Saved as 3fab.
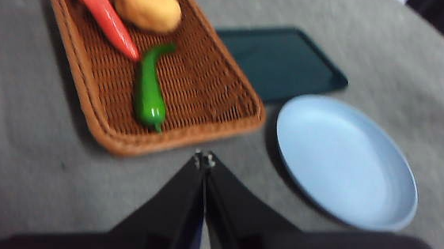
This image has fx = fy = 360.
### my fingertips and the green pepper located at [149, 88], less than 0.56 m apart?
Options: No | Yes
Yes

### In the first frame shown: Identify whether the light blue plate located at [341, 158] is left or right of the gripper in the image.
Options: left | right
right

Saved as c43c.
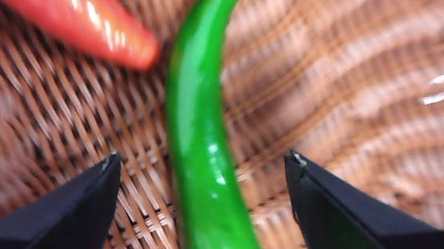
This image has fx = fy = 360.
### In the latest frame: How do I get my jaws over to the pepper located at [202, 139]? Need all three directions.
0.001 m to the left, 0.004 m up and 0.012 m forward.

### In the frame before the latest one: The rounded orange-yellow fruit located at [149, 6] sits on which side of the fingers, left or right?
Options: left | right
left

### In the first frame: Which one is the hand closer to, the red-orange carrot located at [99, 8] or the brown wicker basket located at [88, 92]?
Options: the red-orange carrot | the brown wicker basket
the brown wicker basket

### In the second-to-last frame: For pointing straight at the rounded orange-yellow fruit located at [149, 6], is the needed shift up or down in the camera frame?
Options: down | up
up

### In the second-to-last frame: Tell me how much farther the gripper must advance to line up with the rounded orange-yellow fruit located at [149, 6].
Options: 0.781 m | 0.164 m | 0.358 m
0.358 m

